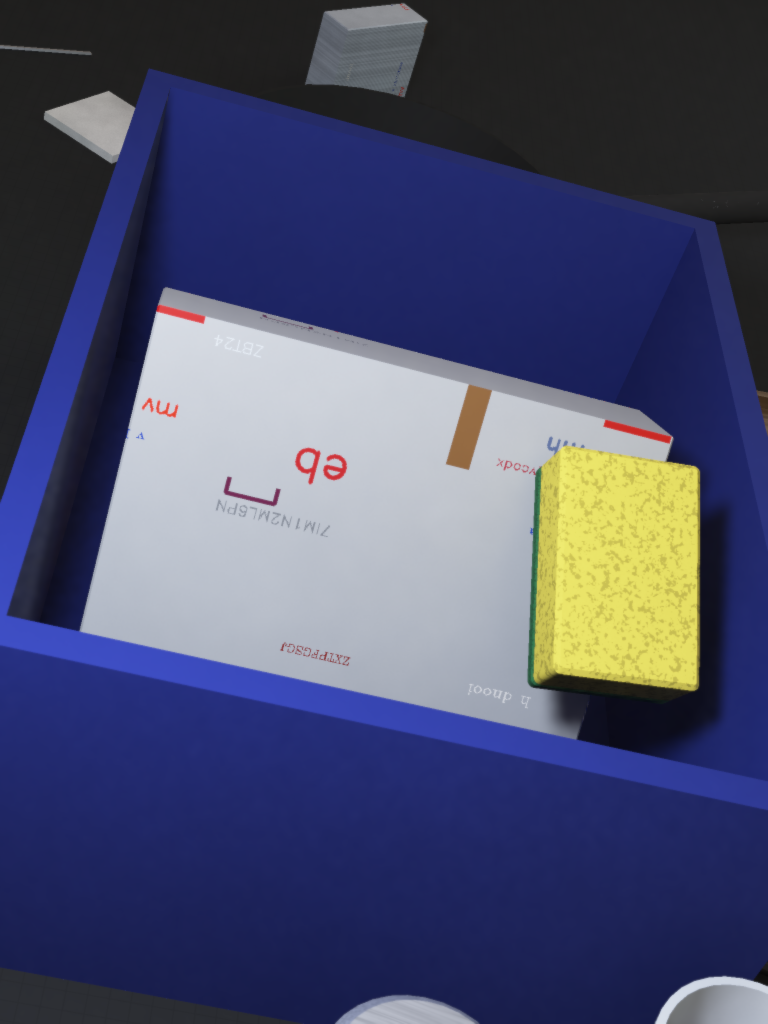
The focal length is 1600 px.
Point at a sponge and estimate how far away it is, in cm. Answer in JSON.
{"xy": [615, 577], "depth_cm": 60.2}
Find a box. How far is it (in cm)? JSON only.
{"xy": [368, 48], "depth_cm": 116.7}
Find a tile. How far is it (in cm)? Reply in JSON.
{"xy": [95, 123], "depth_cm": 106.9}
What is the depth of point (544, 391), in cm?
67.0
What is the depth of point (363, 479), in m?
0.635
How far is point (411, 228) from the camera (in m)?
0.831
